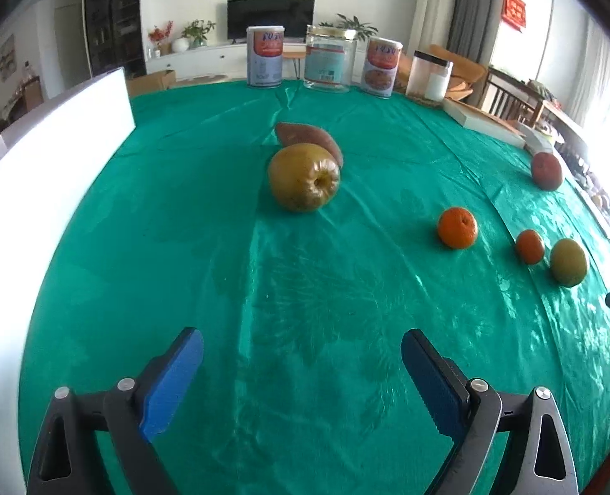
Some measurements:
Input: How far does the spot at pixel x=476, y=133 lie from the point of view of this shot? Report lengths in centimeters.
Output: 37.3
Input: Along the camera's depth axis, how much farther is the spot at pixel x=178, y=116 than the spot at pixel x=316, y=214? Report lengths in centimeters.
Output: 11.5
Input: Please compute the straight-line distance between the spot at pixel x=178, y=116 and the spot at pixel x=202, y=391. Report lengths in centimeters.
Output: 34.5
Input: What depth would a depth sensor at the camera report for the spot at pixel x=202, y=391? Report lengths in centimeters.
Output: 10.0
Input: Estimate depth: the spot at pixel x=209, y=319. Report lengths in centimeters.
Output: 12.5
